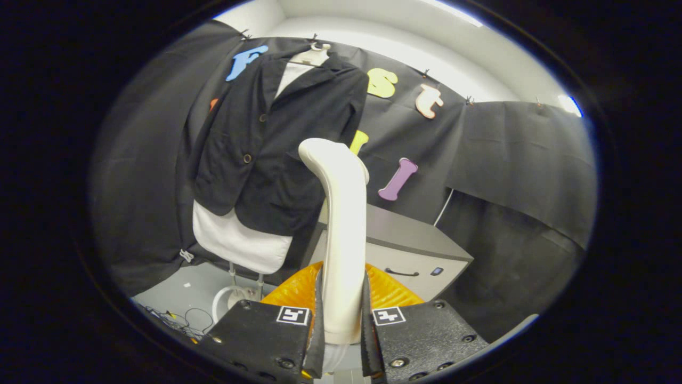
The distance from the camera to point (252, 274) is 105 cm.
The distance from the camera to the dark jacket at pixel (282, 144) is 39 cm.
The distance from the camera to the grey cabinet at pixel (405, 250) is 40 cm.
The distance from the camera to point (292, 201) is 43 cm.
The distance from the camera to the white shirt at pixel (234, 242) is 41 cm.
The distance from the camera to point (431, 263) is 42 cm.
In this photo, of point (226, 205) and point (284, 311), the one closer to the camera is point (284, 311).
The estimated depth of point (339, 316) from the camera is 8 cm.
